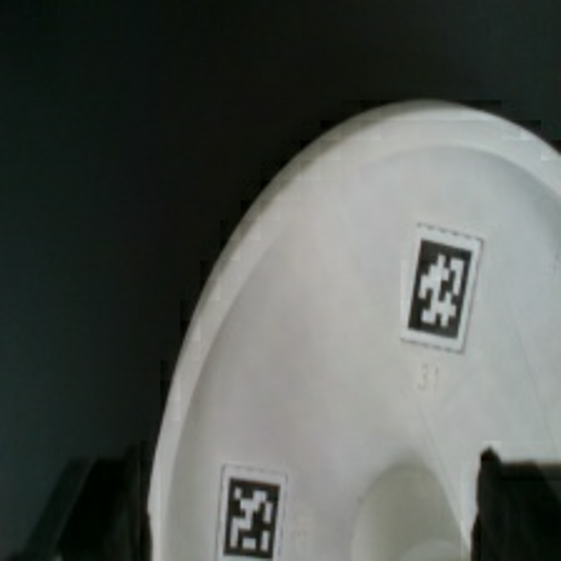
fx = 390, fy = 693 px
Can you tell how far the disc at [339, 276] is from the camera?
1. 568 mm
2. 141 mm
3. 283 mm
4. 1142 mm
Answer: 2
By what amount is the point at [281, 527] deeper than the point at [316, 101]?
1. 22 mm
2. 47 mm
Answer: 1
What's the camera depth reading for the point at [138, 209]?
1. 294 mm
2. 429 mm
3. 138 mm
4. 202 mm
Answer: 3
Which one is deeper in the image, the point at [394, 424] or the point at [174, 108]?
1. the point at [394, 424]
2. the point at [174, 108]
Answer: 1
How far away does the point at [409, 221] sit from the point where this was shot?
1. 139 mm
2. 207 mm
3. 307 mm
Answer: 1
